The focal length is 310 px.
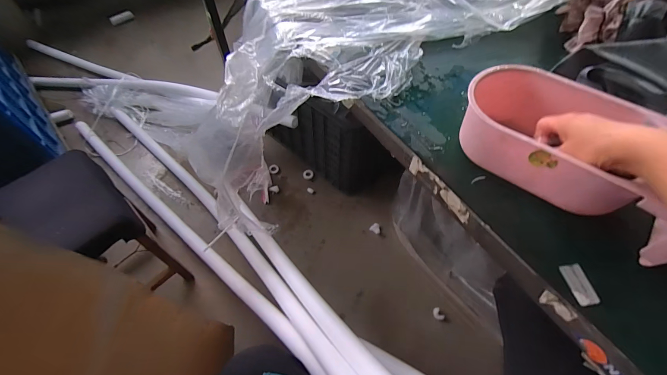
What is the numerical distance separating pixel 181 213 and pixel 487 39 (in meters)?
1.110

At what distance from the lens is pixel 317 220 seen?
1.176 metres

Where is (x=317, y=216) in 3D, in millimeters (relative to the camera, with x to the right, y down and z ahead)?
(-62, 110, 1185)

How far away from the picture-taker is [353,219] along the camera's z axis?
118.9 cm

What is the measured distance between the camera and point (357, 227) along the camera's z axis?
46.28 inches

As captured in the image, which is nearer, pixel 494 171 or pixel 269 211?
pixel 494 171

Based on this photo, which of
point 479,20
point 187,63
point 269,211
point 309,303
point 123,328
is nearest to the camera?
point 123,328

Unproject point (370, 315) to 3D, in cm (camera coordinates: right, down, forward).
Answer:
(12.1, 41.7, 100.8)

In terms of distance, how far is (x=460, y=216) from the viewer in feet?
1.511

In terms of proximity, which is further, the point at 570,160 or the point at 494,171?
the point at 494,171

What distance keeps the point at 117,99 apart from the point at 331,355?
1.417 m

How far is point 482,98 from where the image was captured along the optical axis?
1.547ft

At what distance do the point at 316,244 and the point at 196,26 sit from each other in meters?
1.518

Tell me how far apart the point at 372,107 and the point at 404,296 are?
0.742m

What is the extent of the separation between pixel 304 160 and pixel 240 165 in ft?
1.759

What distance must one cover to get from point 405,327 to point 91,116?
1.537 metres

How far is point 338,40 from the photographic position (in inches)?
23.11

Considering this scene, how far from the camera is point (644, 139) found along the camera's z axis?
0.288 meters

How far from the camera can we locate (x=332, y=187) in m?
1.256

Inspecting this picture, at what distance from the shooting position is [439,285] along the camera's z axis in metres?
1.043

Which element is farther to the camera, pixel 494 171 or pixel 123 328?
pixel 123 328

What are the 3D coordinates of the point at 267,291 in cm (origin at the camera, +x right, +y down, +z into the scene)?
(-18.6, 29.3, 87.1)

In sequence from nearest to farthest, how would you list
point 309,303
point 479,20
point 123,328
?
point 123,328 → point 479,20 → point 309,303
